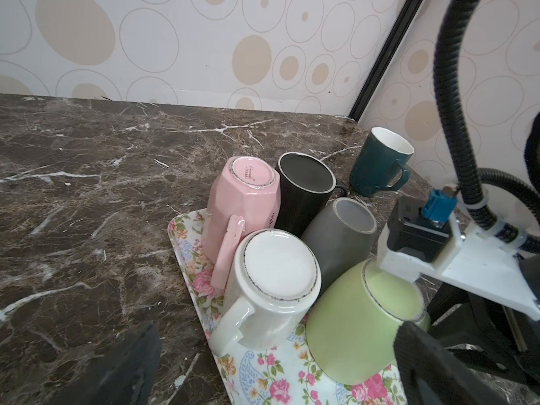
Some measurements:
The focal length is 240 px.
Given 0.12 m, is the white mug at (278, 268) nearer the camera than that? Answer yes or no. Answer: No
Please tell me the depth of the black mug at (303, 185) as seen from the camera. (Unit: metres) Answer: 0.283
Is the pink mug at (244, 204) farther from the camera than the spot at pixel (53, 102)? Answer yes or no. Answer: No
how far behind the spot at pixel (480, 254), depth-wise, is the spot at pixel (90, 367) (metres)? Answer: 0.049
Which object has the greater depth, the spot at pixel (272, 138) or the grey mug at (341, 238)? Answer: spot at pixel (272, 138)
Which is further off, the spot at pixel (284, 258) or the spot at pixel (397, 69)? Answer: spot at pixel (397, 69)
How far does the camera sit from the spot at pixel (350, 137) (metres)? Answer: 0.682
